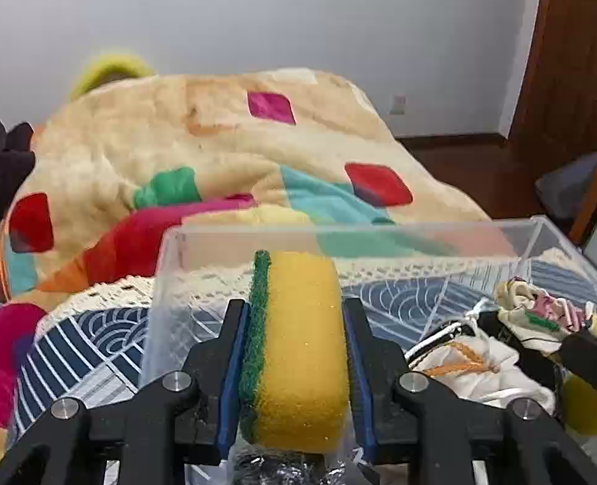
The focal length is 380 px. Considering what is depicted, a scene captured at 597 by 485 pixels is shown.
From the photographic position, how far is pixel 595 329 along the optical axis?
12.2 cm

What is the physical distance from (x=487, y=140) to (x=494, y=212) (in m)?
0.832

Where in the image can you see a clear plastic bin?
(174, 249)

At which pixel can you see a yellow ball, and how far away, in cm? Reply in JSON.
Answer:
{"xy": [589, 406], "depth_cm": 11.0}

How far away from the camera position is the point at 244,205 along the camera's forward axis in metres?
0.418

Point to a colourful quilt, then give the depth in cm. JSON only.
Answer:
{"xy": [205, 151], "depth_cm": 53.8}

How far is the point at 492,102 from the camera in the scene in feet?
6.434

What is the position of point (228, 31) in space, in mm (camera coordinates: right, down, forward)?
(-265, -794, 1250)

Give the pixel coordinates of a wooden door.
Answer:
[592,3]

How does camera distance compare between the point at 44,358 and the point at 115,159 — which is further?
the point at 115,159

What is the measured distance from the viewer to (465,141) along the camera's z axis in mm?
2051

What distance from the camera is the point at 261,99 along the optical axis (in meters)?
0.663

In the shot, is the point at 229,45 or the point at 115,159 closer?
the point at 115,159

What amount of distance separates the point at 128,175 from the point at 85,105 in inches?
9.34

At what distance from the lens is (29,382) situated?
18.5cm

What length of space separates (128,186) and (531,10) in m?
2.274

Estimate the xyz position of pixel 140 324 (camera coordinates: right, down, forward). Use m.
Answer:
(-0.105, 0.056, 0.232)

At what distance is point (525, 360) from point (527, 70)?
229.4cm

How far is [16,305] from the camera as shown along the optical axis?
343mm

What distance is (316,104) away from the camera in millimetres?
708
